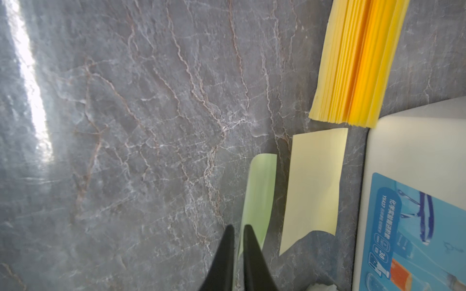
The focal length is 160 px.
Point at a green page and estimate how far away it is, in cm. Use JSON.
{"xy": [260, 191], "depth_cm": 13.5}
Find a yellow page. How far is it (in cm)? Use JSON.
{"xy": [314, 181], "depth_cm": 15.8}
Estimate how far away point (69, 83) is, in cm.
8.6
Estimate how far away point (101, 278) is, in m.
0.112
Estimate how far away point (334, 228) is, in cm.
19.0
